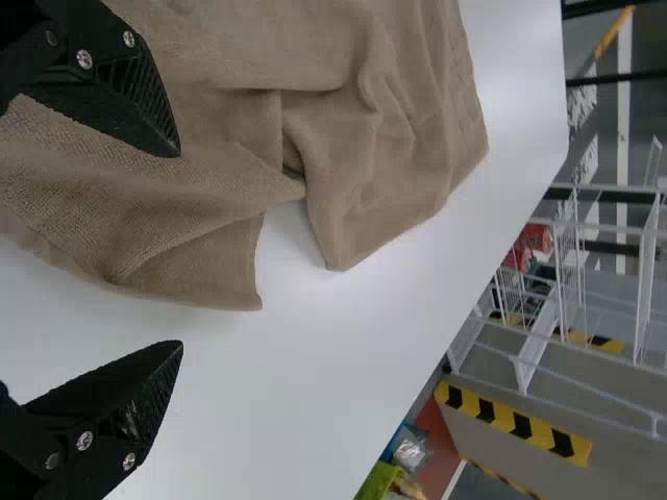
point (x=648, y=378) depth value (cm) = 200
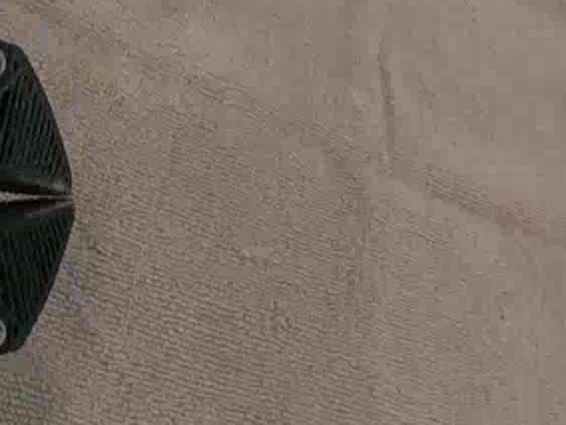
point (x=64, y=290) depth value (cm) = 24
